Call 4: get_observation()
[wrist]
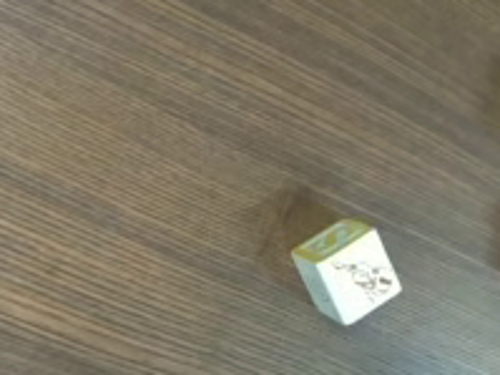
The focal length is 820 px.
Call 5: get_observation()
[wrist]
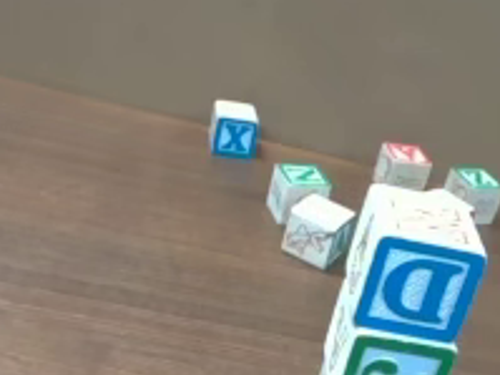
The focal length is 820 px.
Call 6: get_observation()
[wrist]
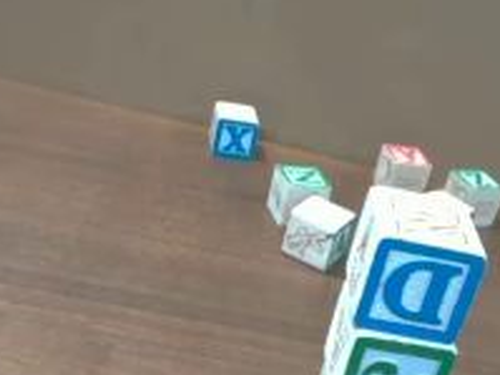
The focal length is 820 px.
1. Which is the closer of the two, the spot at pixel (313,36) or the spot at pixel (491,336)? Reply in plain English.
Between the spot at pixel (313,36) and the spot at pixel (491,336), the lens is nearest to the spot at pixel (491,336).
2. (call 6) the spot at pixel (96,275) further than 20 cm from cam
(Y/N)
Y.
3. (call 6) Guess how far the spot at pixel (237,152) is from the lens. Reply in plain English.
The range from the camera to the spot at pixel (237,152) is 58.3 cm.
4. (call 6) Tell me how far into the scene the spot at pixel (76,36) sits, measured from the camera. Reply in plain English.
The camera sees the spot at pixel (76,36) at a depth of 61.6 cm.
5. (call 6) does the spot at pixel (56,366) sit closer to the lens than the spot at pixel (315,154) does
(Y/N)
Y.
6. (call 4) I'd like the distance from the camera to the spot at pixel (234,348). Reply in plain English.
The distance between the camera and the spot at pixel (234,348) comes out to 34.5 cm.
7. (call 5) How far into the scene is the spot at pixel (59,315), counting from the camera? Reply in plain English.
The distance from the camera to the spot at pixel (59,315) is 38.9 cm.
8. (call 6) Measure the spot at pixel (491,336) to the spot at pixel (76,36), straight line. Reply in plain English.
A straight line from the spot at pixel (491,336) to the spot at pixel (76,36) would be 36.7 cm long.
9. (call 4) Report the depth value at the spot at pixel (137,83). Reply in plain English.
Along the camera's viewing axis, the spot at pixel (137,83) is 32.0 cm out.
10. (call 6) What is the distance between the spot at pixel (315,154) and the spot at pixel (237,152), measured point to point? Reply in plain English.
Measured in 3D, the distance from the spot at pixel (315,154) to the spot at pixel (237,152) is 7.0 cm.
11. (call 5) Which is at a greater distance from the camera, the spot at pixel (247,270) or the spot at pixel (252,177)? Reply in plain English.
Comparing the spot at pixel (247,270) with the spot at pixel (252,177), the object at greater depth is the spot at pixel (252,177).
